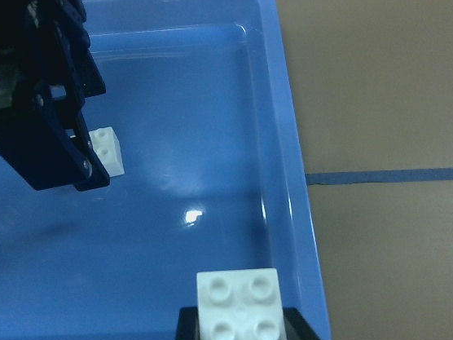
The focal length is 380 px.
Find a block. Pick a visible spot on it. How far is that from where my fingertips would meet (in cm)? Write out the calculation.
Where the fingertips would meet: pixel (240, 331), depth ≈ 16.0 cm
Block: pixel (240, 314), depth ≈ 14.1 cm
Ahead = object depth - fingertip depth = 14.1 - 16.0 = -1.9 cm
Right of the fingertips ≈ -0.1 cm
Down from the fingertips ≈ -1.3 cm
Straight-line distance = √(ahead² + right² + down²) = √((-1.9)² + (-0.1)² + (-1.3)²) = 2.3 cm
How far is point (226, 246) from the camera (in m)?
0.258
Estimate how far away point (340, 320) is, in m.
0.234
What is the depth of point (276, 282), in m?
0.148
